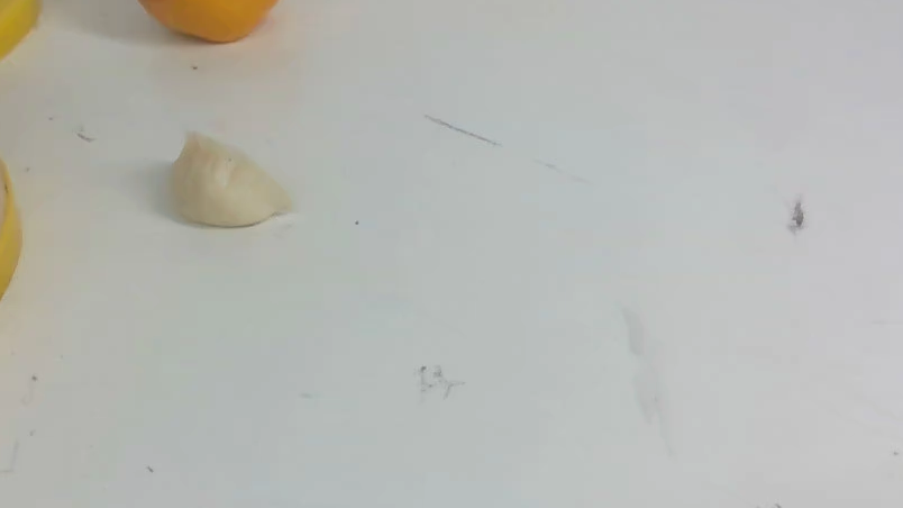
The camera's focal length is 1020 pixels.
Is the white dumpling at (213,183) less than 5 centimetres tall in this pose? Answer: yes
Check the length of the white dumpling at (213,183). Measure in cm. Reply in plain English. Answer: The estimated length of the white dumpling at (213,183) is 4.3 centimetres.
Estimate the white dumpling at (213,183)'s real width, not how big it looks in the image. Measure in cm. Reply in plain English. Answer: A gripper closing on the white dumpling at (213,183) needs an opening of about 3.0 centimetres.
